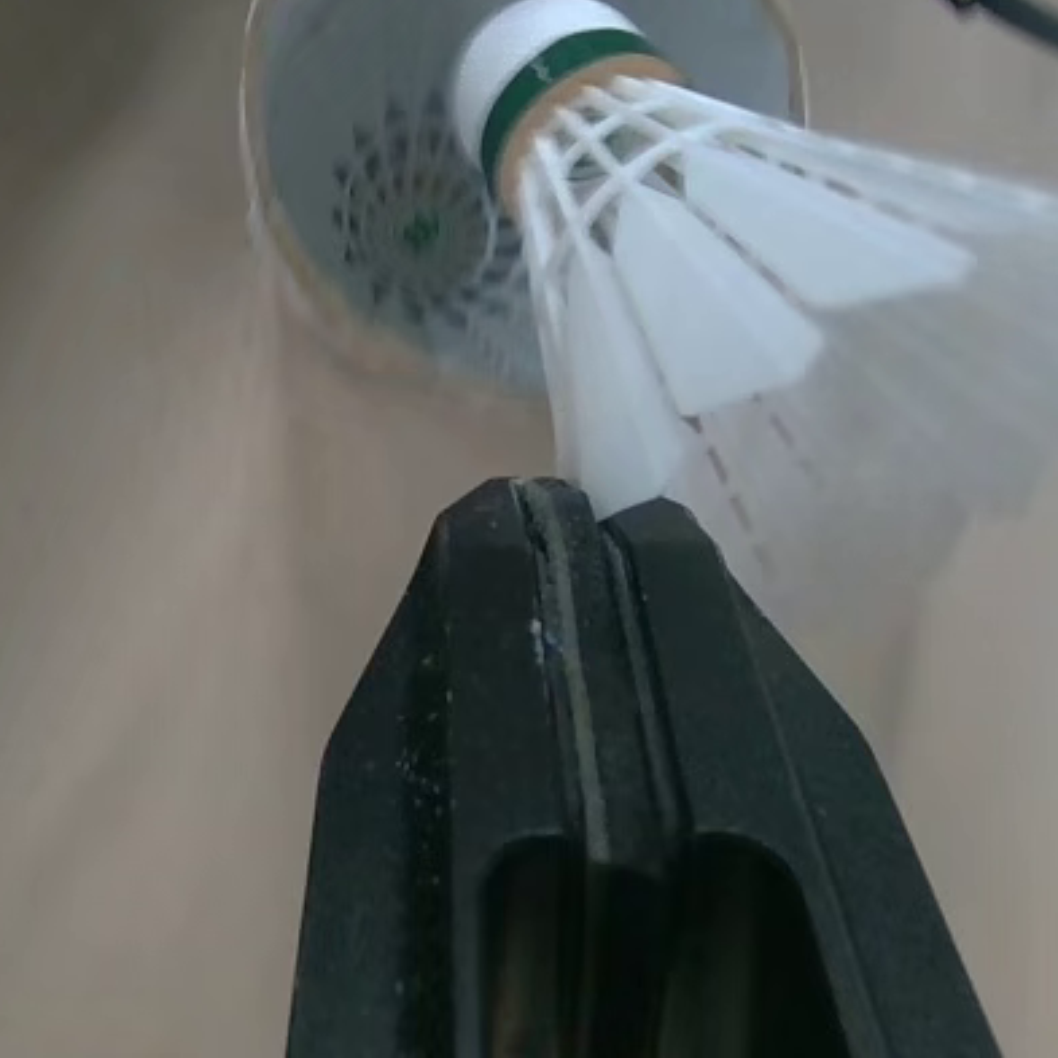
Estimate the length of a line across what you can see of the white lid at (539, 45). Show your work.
True size ~ 2.3 cm
Endpoints: (453, 113), (597, 0)
Apparent size = sqrt((597 - 453)**2 + (113 - 0)**2) = 183 px
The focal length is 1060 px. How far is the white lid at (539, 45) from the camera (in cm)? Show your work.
Distance = focal length * true size / apparent size = 1060 * 2.3 / 183 = 13.3 cm
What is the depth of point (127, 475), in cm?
21.6
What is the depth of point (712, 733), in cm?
6.1
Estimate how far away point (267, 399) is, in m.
0.238
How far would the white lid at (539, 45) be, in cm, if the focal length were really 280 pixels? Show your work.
Distance = focal length * true size / apparent size = 280 * 2.3 / 183 = 3.5 cm
